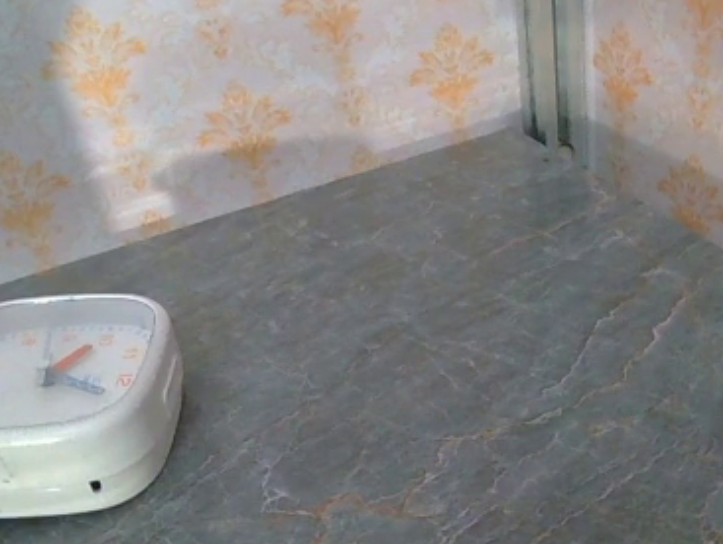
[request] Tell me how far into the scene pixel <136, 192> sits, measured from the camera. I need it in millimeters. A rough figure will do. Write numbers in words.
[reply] Four hundred eighty-seven millimetres.
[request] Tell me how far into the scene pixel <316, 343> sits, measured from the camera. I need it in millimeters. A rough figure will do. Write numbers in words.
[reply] Three hundred thirty-six millimetres.
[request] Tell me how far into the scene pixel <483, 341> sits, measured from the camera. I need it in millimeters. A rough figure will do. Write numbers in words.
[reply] Three hundred sixteen millimetres.
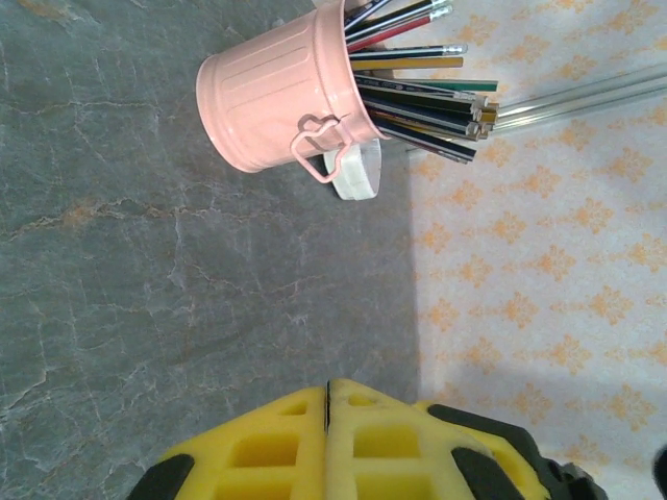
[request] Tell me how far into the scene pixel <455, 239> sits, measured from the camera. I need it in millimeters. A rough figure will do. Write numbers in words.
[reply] Seven hundred thirty-eight millimetres.
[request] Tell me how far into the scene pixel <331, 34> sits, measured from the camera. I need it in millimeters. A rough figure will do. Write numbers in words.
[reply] Two hundred thirty-three millimetres.
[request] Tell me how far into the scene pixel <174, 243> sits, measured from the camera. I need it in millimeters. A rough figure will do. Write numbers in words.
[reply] Two hundred forty-eight millimetres.
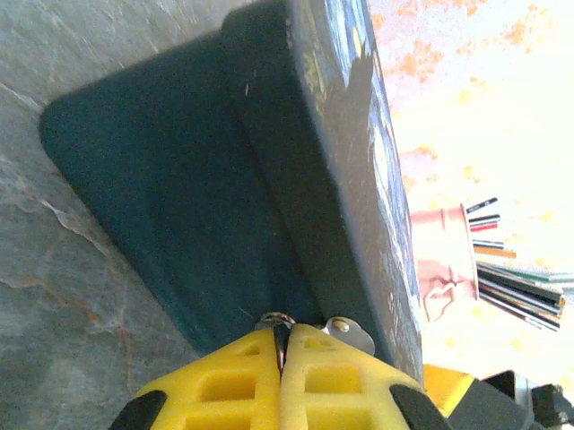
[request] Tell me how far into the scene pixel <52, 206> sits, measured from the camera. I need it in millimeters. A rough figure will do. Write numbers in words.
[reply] Ninety-two millimetres.
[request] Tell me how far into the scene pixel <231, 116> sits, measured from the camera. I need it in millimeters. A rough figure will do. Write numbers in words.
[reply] Seventy-one millimetres.
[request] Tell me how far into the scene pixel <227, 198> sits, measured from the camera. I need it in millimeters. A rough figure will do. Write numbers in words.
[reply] Eighty-three millimetres.
